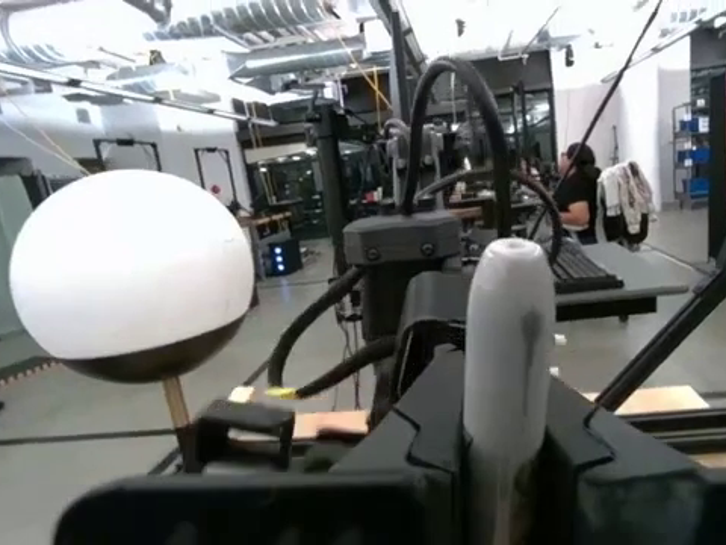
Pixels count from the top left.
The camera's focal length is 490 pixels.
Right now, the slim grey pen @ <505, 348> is 4.5 cm from the gripper tips.
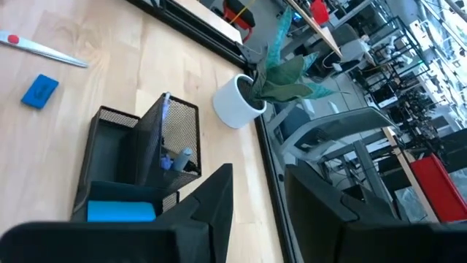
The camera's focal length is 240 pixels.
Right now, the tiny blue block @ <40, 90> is 29.6 cm from the gripper tips.
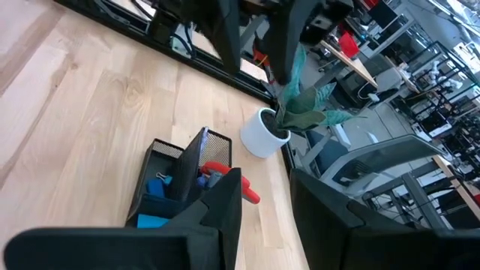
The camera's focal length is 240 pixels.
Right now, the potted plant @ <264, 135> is 40.8 cm from the gripper tips.
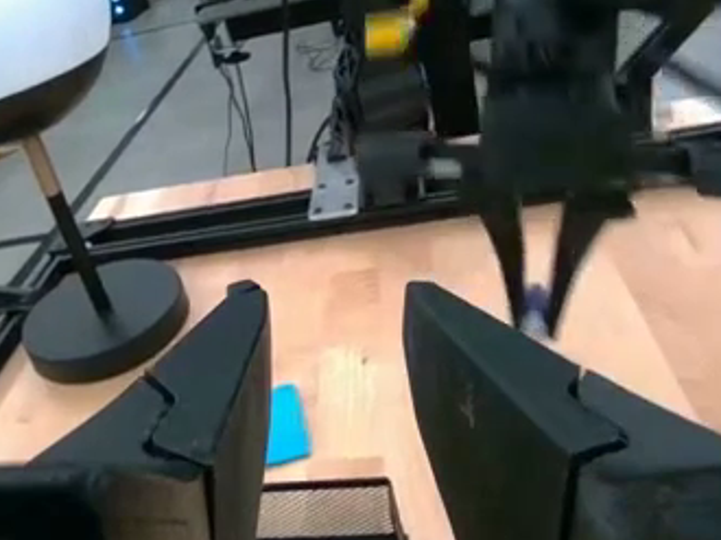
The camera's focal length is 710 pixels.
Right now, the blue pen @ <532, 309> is 28.6 cm from the gripper tips.
